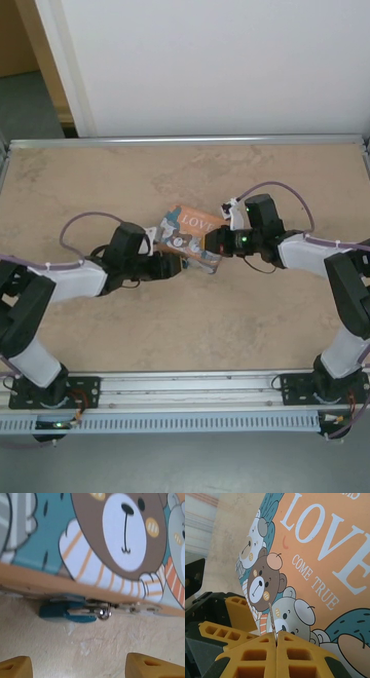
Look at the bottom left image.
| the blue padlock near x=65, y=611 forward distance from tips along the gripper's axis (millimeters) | 23 |
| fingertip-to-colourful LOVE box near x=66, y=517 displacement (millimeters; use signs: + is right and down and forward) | -3, -64, -13 |
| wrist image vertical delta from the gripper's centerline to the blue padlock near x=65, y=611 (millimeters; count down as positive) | -13 |
